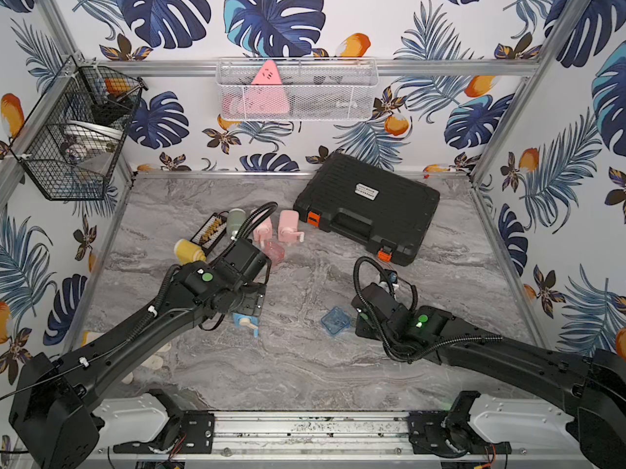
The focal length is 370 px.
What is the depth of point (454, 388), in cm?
82.2
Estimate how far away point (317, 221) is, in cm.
106.2
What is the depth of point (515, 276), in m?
1.057
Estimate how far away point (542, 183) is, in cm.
95.7
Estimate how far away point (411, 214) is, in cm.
104.3
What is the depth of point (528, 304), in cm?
100.6
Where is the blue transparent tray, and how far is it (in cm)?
(335, 320), 92.2 cm
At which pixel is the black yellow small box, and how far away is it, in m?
(209, 230), 1.080 m
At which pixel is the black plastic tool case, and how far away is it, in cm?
(403, 213), 104.9 cm
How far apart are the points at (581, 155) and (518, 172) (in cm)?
23.6
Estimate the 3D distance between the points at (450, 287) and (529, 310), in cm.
23.0
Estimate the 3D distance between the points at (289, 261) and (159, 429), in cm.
51.8
